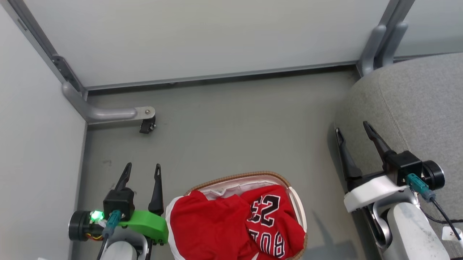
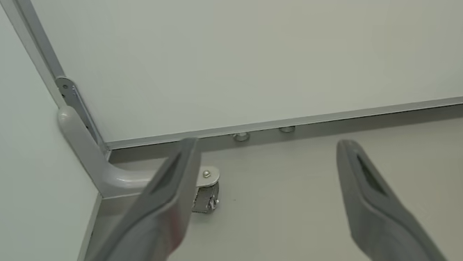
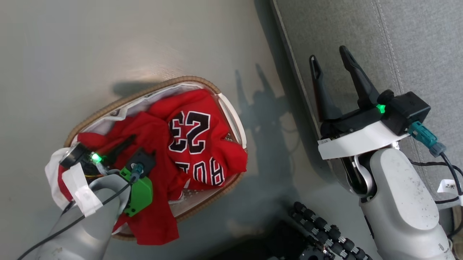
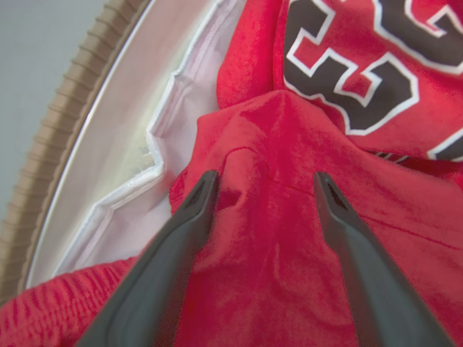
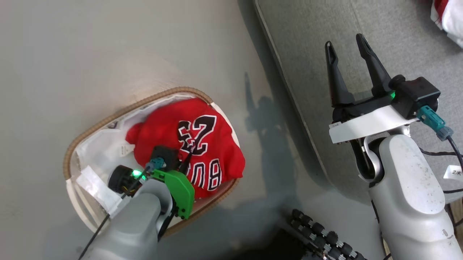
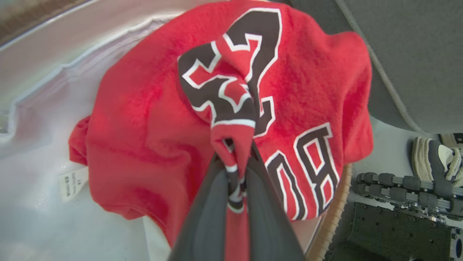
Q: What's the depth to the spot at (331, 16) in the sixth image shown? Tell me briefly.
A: 26.4 cm, roughly.
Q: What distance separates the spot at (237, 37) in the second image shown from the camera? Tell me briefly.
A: Close to 58.5 cm.
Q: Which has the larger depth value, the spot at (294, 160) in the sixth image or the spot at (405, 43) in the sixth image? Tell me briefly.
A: The spot at (405, 43) in the sixth image, by depth.
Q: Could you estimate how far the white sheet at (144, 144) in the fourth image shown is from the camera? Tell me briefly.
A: Depth: 13.0 cm.
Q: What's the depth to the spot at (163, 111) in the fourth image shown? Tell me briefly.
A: That's 13.3 cm.
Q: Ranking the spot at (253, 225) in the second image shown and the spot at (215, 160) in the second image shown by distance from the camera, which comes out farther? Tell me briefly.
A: That's the spot at (215, 160) in the second image shown.
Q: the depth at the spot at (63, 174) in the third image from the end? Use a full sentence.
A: The camera is 10.2 cm from the spot at (63, 174) in the third image from the end.
